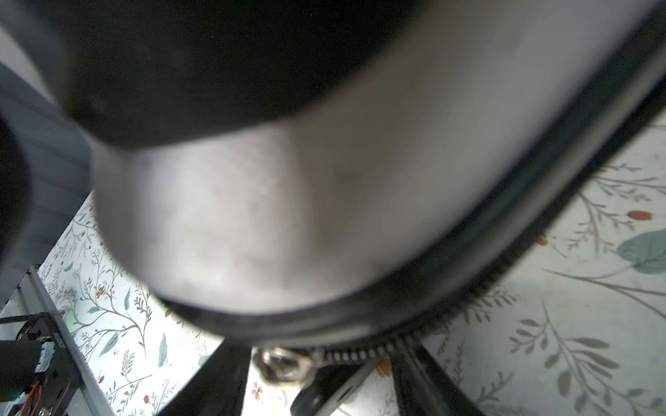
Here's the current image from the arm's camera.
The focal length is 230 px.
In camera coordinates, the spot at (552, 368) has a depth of 11.5 cm.
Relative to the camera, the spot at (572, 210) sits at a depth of 13.6 cm.
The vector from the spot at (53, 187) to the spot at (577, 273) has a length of 82.0 cm.
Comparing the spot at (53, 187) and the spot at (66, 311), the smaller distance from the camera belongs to the spot at (66, 311).
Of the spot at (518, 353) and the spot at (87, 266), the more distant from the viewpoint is the spot at (87, 266).
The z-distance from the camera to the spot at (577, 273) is 12.5 cm.
